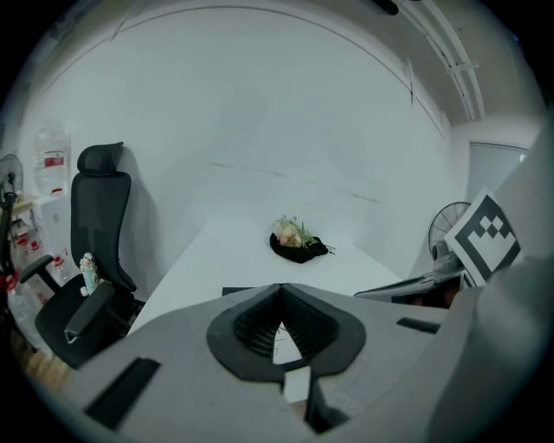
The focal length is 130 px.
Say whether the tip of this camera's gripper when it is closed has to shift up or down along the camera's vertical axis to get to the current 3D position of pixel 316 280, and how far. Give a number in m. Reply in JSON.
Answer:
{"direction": "down", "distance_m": 0.150}

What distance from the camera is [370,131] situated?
0.593 metres

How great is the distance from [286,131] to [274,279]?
0.608m

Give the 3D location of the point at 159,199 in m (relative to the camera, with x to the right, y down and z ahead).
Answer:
(-0.576, -0.103, 0.507)

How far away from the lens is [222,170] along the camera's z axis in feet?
1.754

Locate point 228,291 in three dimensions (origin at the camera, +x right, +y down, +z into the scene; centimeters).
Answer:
(-12.1, 17.2, 28.3)

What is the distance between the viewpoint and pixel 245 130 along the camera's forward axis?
498mm

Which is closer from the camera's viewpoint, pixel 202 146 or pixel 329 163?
pixel 202 146

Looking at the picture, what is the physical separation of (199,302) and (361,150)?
3.128 feet

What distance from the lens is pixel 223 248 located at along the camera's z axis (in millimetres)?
483

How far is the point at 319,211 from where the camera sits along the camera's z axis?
68.1 cm

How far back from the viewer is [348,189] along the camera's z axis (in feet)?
2.218

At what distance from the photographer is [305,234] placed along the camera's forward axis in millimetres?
633

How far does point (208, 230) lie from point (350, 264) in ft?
2.290

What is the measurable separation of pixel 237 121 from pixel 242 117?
0.030m

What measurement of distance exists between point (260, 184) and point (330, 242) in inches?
20.20

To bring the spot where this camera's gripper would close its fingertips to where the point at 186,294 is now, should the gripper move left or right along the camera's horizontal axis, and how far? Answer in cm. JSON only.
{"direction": "left", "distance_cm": 22.4}

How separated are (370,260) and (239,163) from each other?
839 mm

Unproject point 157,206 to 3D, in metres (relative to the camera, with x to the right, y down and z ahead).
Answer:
(-0.594, -0.070, 0.513)

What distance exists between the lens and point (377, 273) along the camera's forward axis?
0.497 metres

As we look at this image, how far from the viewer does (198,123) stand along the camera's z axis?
17.54 inches

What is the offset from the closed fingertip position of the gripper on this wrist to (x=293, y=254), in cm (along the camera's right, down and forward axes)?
(5.5, 8.3, 39.8)

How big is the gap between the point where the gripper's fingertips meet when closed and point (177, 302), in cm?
28.7

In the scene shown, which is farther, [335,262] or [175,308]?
[335,262]

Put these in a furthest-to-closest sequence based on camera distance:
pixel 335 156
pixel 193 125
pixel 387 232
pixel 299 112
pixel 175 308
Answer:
pixel 387 232
pixel 335 156
pixel 299 112
pixel 193 125
pixel 175 308

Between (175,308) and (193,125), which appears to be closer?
(175,308)

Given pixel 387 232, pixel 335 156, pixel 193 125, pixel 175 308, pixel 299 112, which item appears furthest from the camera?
pixel 387 232
